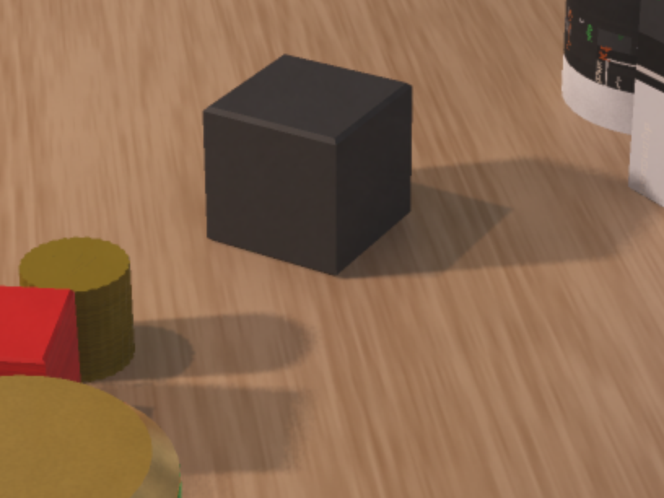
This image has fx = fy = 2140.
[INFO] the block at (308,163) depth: 61.8 centimeters
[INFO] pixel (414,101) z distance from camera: 73.7 centimeters
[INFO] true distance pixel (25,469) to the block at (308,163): 30.9 centimeters
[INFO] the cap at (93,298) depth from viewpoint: 57.2 centimeters
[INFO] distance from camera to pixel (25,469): 31.8 centimeters
